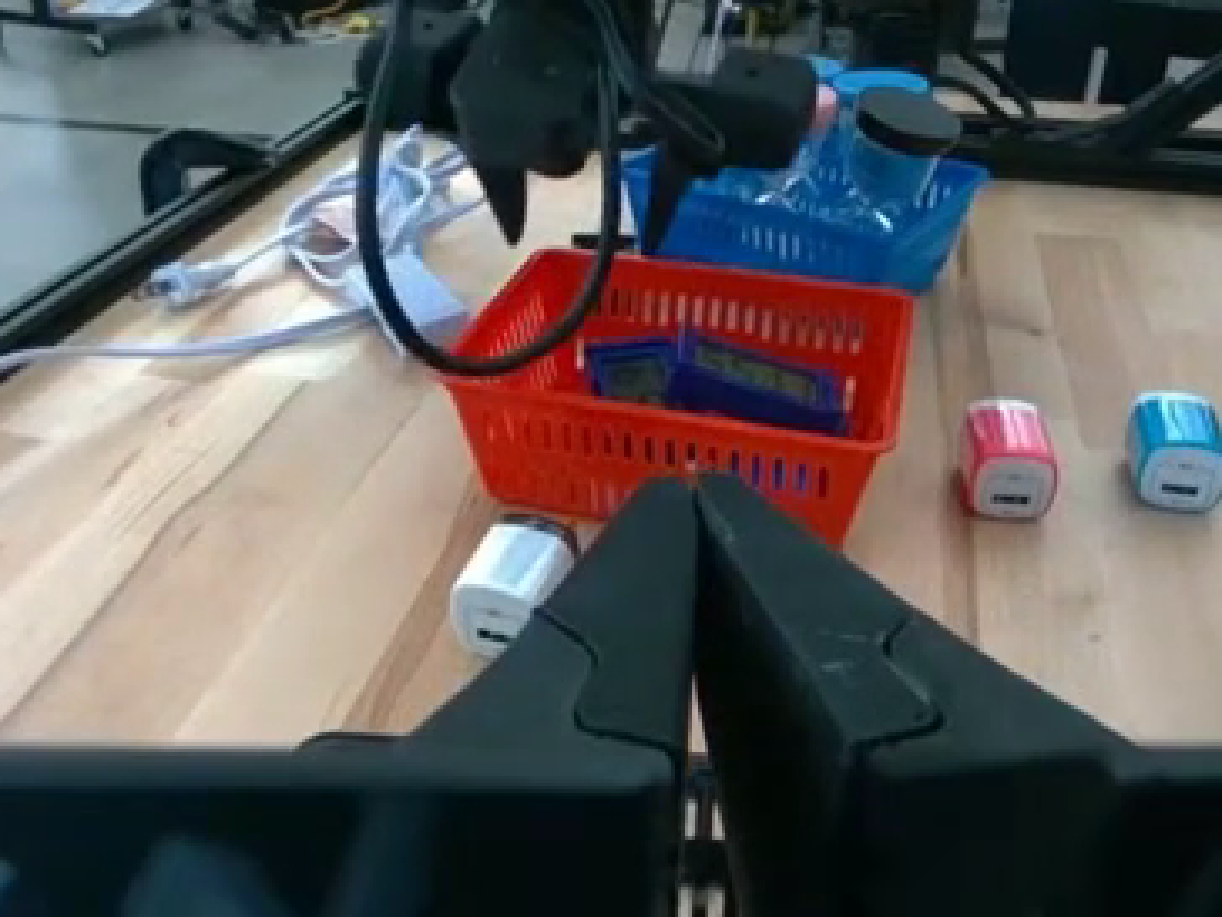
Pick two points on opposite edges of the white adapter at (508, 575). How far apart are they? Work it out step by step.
Actual span: about 4.4 cm
Edges: (460, 637), (552, 522)
Span in the image = sqrt((552 - 460)^2 + (637 - 522)^2) = 147 px
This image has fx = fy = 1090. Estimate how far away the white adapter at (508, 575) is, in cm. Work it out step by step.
Depth = focal length * actual span / span in the image = 1090 * 4.4 / 147 = 32.6 cm
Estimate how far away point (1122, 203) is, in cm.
64.7
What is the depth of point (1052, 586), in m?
0.36
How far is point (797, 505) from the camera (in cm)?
34.8
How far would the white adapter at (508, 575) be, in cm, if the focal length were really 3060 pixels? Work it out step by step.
Depth = focal length * actual span / span in the image = 3060 * 4.4 / 147 = 91.6 cm
